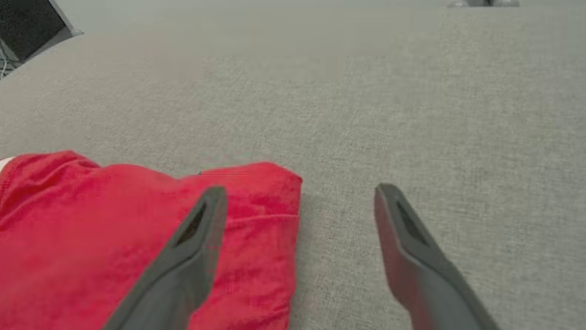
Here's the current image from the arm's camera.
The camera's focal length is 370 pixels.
Question: Along the camera's optical axis, how much farther is the point at (112, 123) than the point at (391, 103) in inches?
Answer: around 3.0 inches

Question: Estimate how far from the lens the point at (229, 315) is. Answer in inches.
Answer: around 6.0 inches

Question: need distance the point at (112, 123) to the point at (155, 292)
Answer in inches.
Answer: around 11.7 inches

Question: How far away does the point at (578, 136) sit from the point where this was shot in inches?
Answer: around 7.8 inches

Question: what depth is the point at (120, 197) at
Answer in inches.
Answer: around 8.3 inches

Question: Is the distance from the camera to the point at (527, 174) greater than the distance to the point at (155, 292)? (Y/N)
Answer: Y

